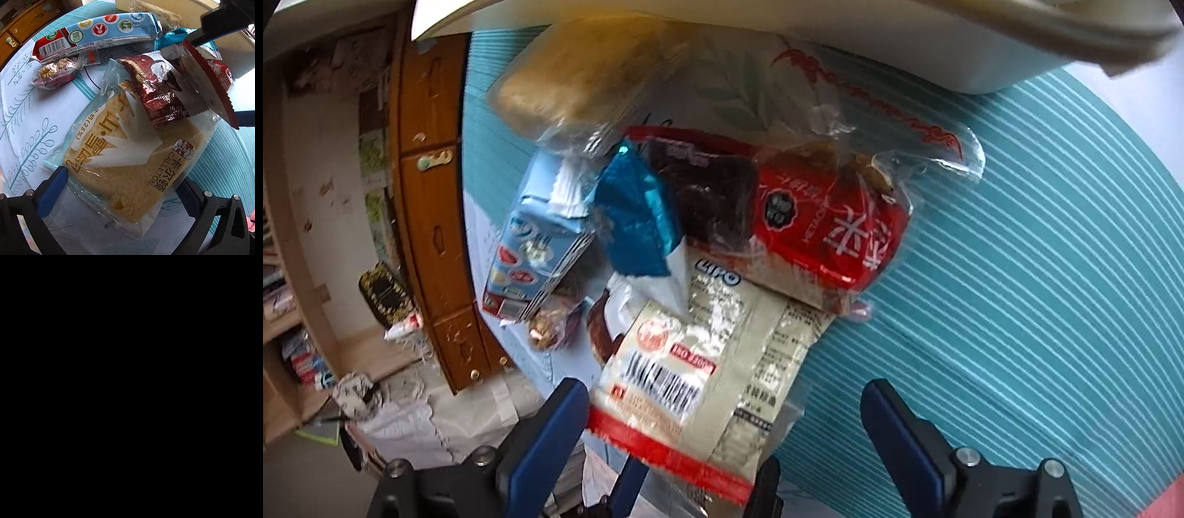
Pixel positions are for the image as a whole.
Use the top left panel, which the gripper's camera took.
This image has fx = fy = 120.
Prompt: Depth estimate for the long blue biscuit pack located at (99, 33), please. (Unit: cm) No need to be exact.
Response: 10cm

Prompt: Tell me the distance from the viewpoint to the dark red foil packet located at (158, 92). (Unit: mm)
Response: 81mm

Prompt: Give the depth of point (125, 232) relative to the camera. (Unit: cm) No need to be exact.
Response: 10cm

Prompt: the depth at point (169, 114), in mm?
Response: 78mm

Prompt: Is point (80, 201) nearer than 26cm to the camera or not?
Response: Yep

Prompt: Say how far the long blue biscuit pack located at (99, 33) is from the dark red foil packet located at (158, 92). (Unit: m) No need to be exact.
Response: 0.09m

